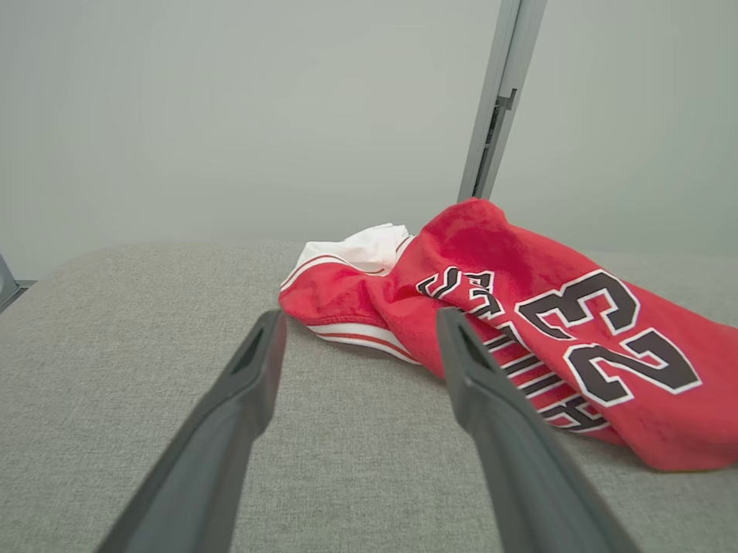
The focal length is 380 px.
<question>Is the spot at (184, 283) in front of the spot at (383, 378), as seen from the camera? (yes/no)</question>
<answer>no</answer>
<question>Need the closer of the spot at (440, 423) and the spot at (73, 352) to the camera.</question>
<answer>the spot at (440, 423)</answer>
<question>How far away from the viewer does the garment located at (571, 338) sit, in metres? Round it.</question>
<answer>0.23 m.</answer>
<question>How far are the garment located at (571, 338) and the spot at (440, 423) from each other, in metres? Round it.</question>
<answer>Somewhere around 0.10 m.</answer>
